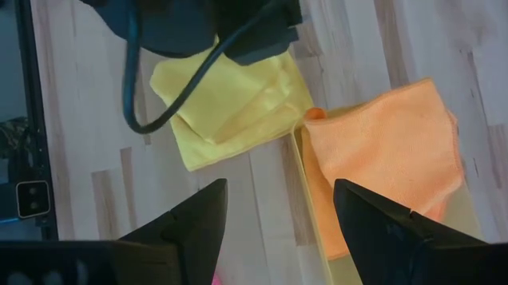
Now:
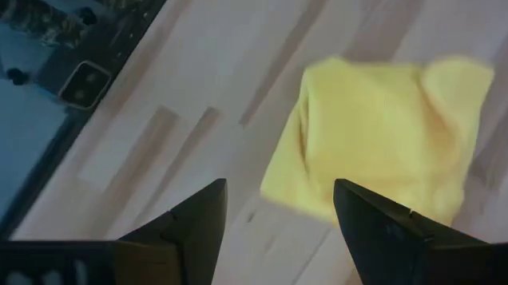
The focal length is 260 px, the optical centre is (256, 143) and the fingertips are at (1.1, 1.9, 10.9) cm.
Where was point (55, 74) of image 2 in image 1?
[7, 204]
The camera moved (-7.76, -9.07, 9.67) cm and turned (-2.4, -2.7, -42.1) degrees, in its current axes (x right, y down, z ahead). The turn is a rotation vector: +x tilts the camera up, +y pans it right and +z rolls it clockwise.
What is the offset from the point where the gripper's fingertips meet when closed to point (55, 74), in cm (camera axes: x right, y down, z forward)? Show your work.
Match in image 1: (7, 204)
Lens distortion: small
With the camera's turn undone = (7, 204) rotated by (2.4, 2.7, 42.1) degrees = (53, 20)
Parallax in y = 20 - 74 = -54 px
Pixels from centre = 20 - 143 = -123 px
Depth = (focal length * move down - pixels from centre * move ahead) / parallax = (260 * (-9.07) - (-123) * 9.67) / (-54) = (-2358.2 - (-1189.41)) / (-54) = -1168.79 / (-54) = 21.6 cm
Right of the camera ~ -16.9 cm
Down from the camera ~ -5.8 cm
Offset = (right, down, depth) - fingertips = (-16.9, -5.8, 21.6) - (1.1, 1.9, 10.9) = (-18.0, -7.7, 10.7) cm
Would closing now pinch that exact spot? no
